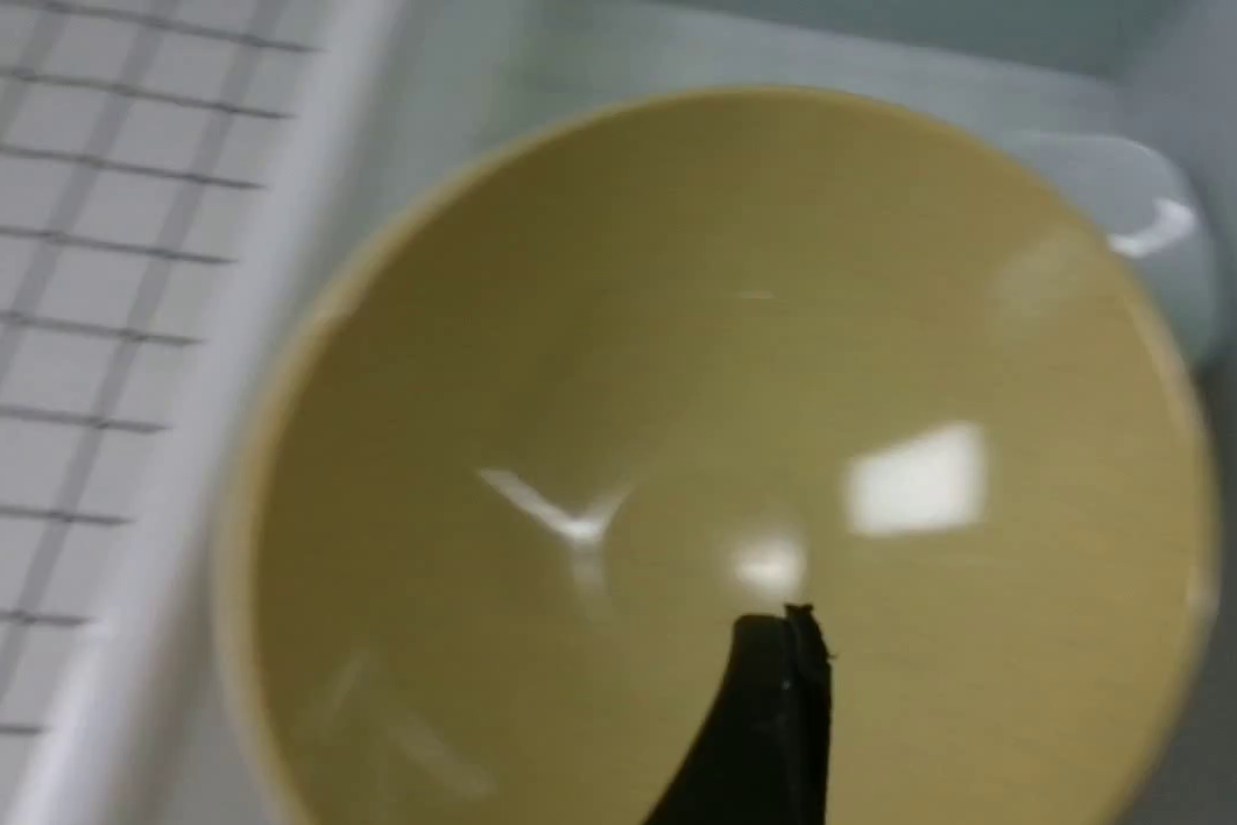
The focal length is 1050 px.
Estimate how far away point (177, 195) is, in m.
0.47
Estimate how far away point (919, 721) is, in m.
0.28
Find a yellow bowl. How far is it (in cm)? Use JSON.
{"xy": [687, 467], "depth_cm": 33.8}
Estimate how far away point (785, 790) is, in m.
0.09
